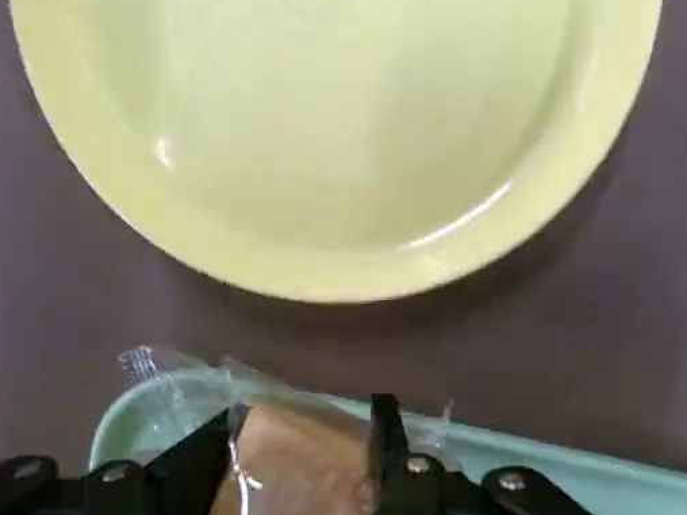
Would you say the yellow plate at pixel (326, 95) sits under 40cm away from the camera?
yes
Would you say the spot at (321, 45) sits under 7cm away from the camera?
no
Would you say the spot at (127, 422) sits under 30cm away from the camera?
yes
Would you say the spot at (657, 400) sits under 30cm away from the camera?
yes
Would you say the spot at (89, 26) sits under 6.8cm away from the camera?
no
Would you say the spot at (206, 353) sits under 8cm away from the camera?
no
